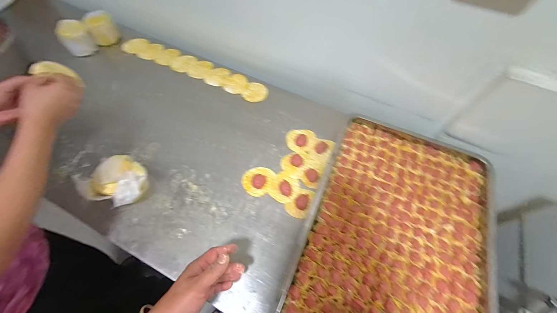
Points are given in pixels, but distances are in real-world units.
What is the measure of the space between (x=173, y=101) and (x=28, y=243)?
44.0cm

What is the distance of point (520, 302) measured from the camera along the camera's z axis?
558 mm

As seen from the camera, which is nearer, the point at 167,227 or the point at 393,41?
the point at 167,227

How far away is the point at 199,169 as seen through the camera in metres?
0.626

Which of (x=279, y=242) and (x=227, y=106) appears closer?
(x=279, y=242)

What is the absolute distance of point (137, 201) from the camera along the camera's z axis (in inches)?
23.07

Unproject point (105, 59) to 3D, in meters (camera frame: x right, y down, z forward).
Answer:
(-0.602, -0.340, 0.822)

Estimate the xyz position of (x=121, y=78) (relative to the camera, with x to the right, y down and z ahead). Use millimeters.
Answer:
(-538, -269, 811)

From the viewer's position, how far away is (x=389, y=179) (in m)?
0.602

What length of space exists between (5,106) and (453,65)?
1.070 meters

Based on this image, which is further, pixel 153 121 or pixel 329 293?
pixel 153 121

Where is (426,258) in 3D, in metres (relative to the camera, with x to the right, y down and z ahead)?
(0.316, 0.218, 0.506)

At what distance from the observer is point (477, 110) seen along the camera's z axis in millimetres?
593

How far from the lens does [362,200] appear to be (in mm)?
569

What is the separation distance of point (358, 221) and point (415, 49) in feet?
1.886

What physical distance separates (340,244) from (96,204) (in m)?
0.605

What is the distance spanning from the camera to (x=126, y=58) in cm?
83.4

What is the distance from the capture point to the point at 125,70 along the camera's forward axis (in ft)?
2.698

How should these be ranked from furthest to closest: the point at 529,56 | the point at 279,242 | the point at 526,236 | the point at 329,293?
the point at 529,56
the point at 526,236
the point at 279,242
the point at 329,293

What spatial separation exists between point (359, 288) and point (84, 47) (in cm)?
109.6

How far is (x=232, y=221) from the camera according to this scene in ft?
1.860

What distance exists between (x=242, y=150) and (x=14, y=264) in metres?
0.481

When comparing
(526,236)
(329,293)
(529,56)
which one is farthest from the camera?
(529,56)
